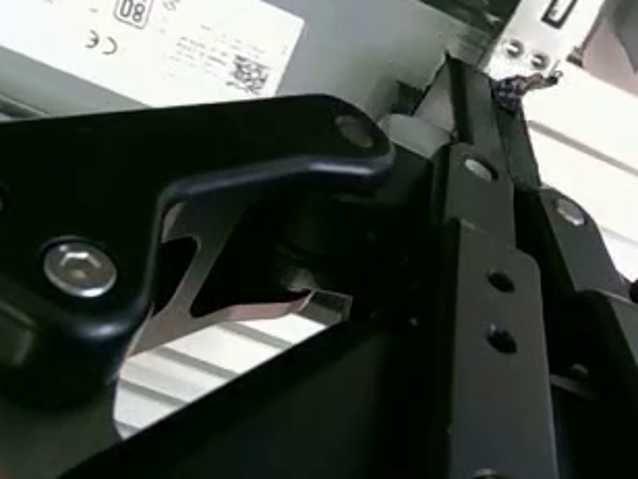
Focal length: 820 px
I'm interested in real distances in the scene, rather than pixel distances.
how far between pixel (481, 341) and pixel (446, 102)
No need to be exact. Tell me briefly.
About 7 cm apart.
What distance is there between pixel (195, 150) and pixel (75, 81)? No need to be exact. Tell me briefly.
I get 15 cm.
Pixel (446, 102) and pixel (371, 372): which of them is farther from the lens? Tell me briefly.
It would be pixel (446, 102).
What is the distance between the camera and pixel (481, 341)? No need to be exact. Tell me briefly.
Around 8 cm.
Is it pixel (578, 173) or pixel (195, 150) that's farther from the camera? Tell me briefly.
The more distant is pixel (578, 173).
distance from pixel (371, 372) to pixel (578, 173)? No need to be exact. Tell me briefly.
About 35 cm apart.
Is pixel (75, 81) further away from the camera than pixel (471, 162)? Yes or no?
yes
